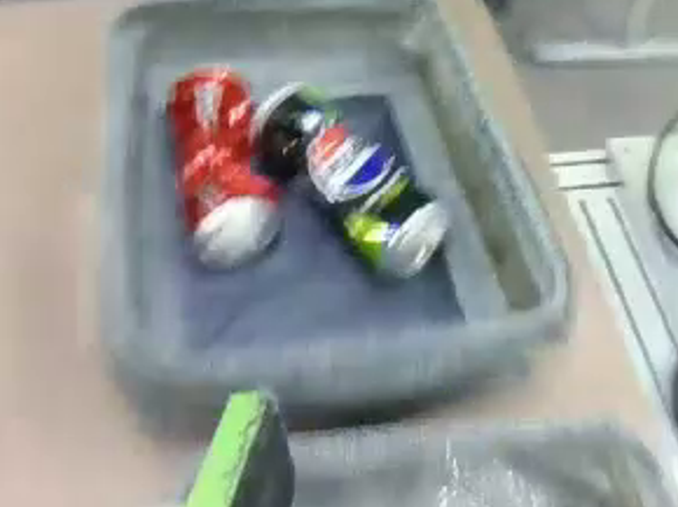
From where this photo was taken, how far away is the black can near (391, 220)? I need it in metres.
0.48 m

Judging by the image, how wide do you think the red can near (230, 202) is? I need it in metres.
0.05 m

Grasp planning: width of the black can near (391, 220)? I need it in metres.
0.05 m

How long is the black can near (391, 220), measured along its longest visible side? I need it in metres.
0.14 m

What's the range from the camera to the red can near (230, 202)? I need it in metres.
0.46 m

